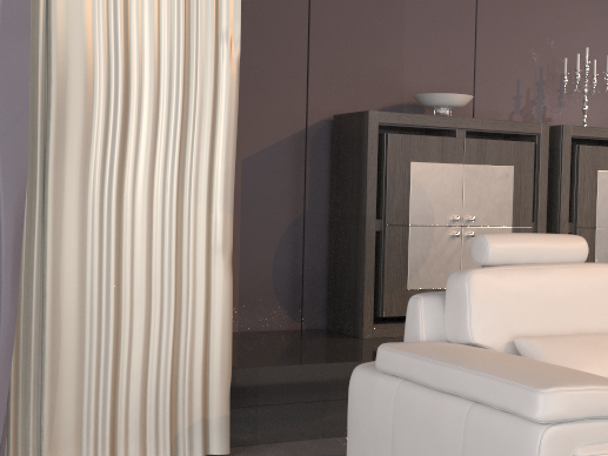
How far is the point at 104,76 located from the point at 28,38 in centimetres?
33

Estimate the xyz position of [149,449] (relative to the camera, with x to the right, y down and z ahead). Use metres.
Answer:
(-0.54, 0.78, 3.68)

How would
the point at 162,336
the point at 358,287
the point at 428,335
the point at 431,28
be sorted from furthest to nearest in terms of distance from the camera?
the point at 431,28
the point at 358,287
the point at 162,336
the point at 428,335

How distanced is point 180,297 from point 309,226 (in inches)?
62.3

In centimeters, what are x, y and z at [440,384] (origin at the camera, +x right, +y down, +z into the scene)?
(36, 41, 271)

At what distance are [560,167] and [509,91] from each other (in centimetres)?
57

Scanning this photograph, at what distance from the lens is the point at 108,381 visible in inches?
141

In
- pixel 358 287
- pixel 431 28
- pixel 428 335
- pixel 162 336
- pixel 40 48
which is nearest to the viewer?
pixel 428 335

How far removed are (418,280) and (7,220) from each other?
229 cm

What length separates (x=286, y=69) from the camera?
16.8ft

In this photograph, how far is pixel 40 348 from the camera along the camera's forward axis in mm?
3505

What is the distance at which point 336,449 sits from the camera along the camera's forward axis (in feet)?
13.0

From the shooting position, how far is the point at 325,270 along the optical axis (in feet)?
17.2

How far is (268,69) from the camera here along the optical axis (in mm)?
5077

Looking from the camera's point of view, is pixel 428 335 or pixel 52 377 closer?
pixel 428 335

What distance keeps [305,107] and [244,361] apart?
1.54 metres

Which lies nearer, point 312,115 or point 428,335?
point 428,335

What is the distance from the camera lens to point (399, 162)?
494 centimetres

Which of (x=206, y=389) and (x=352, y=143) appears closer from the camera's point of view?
(x=206, y=389)

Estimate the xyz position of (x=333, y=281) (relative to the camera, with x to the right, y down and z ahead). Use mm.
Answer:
(147, 266, 5175)

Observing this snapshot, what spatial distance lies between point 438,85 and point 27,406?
292 centimetres

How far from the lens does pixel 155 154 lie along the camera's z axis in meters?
3.65

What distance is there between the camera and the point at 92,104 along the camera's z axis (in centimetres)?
355
